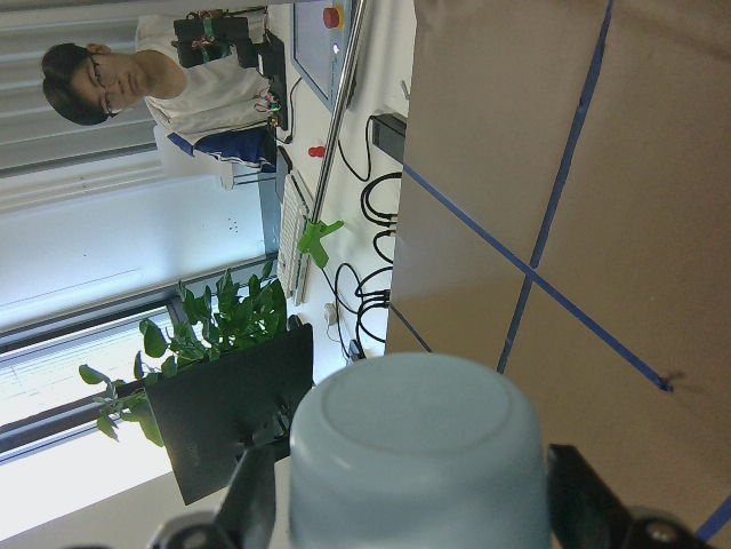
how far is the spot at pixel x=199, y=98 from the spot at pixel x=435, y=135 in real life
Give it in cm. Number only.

106.4

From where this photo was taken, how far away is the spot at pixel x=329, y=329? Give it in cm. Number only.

135.1

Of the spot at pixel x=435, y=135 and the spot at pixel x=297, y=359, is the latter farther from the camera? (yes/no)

yes

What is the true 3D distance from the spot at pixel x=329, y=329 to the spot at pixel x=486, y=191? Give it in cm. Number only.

86.0

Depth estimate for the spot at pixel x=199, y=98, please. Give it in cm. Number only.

145.8

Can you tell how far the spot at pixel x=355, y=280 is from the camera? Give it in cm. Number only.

111.4

